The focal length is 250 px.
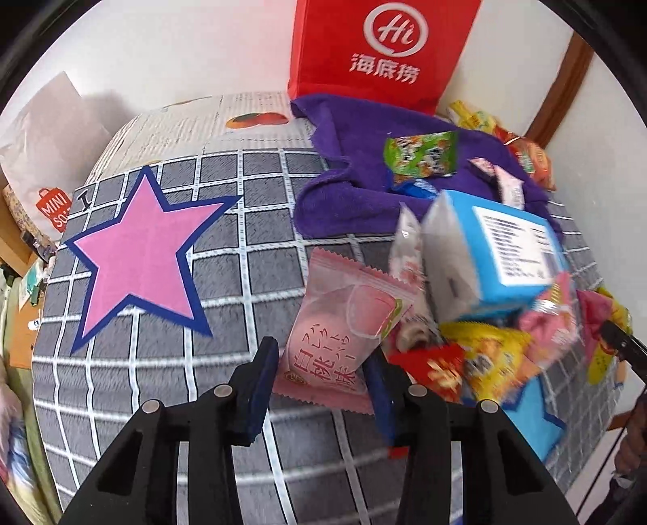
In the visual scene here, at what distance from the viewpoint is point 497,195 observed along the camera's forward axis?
271mm

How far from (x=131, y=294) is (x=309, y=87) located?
0.313 m

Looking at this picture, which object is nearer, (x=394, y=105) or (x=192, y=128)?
(x=192, y=128)

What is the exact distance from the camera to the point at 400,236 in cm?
15.1

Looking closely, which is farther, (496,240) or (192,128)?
(192,128)

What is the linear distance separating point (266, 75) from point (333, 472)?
1.649 feet

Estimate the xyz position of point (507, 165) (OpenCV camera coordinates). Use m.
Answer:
(0.314, -0.191, 0.291)

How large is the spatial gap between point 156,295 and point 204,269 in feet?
0.136

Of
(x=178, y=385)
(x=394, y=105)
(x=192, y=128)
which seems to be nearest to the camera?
(x=178, y=385)

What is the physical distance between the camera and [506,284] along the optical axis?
0.128 meters

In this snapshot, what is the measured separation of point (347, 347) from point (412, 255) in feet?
0.265

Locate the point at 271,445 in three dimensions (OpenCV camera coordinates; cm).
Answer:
(-2.7, 9.6, 11.9)

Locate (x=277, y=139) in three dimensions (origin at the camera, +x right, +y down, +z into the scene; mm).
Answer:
(-47, -162, 250)

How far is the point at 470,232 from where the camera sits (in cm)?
14.0

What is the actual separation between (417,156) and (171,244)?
0.242m

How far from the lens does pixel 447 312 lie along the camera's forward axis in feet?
0.526

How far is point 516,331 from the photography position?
112mm

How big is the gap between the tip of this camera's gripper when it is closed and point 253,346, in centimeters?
4.3

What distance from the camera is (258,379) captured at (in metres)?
0.079

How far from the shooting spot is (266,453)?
0.116 m

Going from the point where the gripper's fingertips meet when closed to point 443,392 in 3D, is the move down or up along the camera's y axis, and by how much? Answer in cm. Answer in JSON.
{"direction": "down", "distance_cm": 2.9}

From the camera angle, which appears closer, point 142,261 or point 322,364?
point 322,364

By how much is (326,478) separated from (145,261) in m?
0.199

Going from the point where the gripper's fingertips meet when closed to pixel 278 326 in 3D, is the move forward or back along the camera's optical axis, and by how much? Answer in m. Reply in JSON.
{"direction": "forward", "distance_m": 0.024}

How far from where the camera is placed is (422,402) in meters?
0.066

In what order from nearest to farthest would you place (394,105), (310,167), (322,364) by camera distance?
(322,364) → (310,167) → (394,105)

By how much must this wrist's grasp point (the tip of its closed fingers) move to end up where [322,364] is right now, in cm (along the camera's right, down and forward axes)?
(0.2, 0.1, -2.9)
